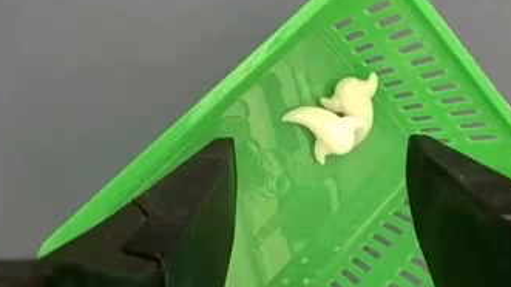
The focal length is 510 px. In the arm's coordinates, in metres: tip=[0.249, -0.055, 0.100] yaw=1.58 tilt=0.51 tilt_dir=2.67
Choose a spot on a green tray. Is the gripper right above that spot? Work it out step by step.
Green tray: pixel (459, 116)
Where the gripper would land: (232, 152)
Error right in the image ≈ 0.086 m
Error up in the image ≈ 0.015 m
Image right, in the arm's axes = (cos(yaw), sin(yaw)) = (cos(1.58), sin(1.58)) = (-0.009, 1.000)
Image up, in the arm's axes = (-sin(yaw), cos(yaw)) = (-1.000, -0.009)
Move = error right × image right + error up × image up = 0.086 × (-0.009, 1.000) + 0.015 × (-1.000, -0.009) = (-0.016, 0.086) m
Goal = tip + move = (0.249, -0.055) + (-0.016, 0.086) = (0.233, 0.031) m
Distance to move = √((-0.016)² + 0.086²) = 0.087 m
Lined up (within 0.02 m)? 0.087 ≥ 0.02, so no
